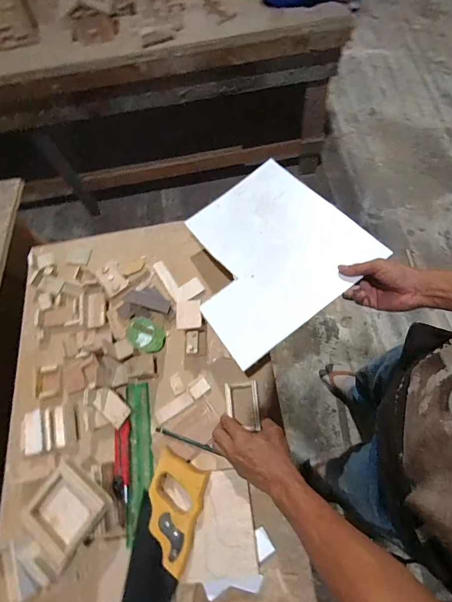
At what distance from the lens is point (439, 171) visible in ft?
5.38

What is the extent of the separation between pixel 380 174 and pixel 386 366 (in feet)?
4.63

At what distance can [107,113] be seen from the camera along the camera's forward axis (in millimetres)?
1339

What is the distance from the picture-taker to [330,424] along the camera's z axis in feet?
4.22

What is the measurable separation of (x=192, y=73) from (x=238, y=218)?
0.85 metres

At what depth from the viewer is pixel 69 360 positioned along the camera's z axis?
68.3cm

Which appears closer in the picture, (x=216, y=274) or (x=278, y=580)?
(x=278, y=580)

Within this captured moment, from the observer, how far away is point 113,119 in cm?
137.3

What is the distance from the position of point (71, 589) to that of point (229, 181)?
5.772ft

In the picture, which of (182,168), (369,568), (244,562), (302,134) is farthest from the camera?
(182,168)

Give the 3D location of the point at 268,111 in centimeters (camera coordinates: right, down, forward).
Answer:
(18.8, -84.5, 138.1)

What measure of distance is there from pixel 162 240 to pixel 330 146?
145.3 centimetres

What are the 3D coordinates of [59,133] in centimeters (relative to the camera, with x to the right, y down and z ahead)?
(-75.0, -76.0, 144.6)

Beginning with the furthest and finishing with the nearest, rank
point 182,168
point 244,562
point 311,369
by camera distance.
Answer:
point 182,168
point 311,369
point 244,562

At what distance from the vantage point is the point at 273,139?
1.56 m

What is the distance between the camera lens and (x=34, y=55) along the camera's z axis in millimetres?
1293

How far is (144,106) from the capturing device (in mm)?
1288

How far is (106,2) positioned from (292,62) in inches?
28.32

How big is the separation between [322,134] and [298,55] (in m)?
0.45

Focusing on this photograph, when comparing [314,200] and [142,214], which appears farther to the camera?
[142,214]

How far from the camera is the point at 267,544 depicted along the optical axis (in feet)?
1.78

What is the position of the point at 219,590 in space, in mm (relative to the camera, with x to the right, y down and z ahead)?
(-8, 436, 524)

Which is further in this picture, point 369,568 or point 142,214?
point 142,214
